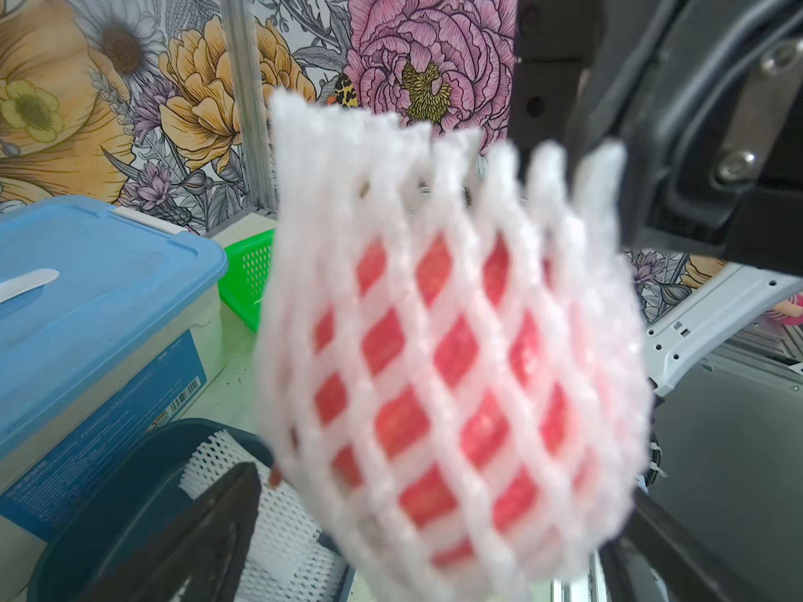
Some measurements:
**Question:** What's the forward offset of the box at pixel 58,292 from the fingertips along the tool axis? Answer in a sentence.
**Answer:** Along where the gripper points, the separation between its tips and the box at pixel 58,292 is 21.5 cm.

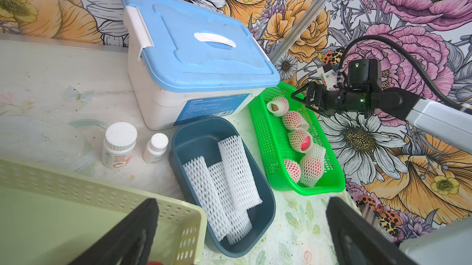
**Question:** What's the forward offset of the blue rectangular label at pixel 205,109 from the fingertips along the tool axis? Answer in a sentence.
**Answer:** Along where the gripper points, the separation between its tips and the blue rectangular label at pixel 205,109 is 30.3 cm.

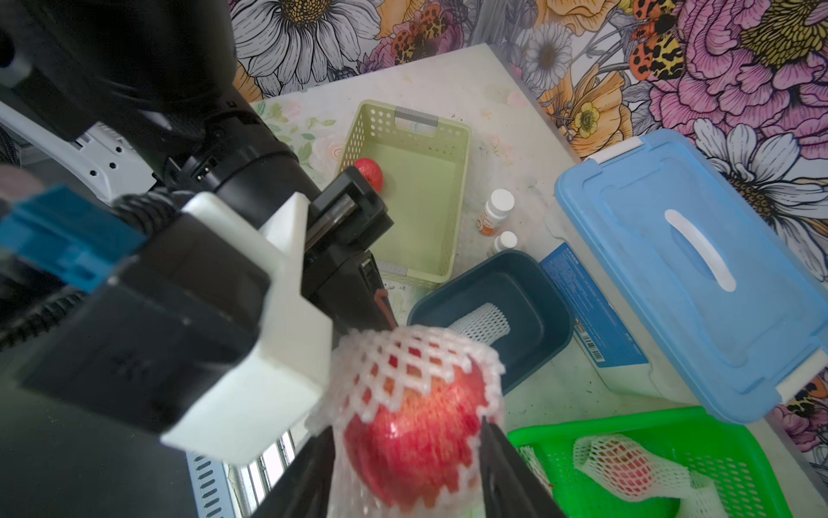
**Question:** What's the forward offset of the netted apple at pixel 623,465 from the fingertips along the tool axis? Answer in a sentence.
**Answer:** Along where the gripper points, the separation between its tips and the netted apple at pixel 623,465 is 17.5 cm.

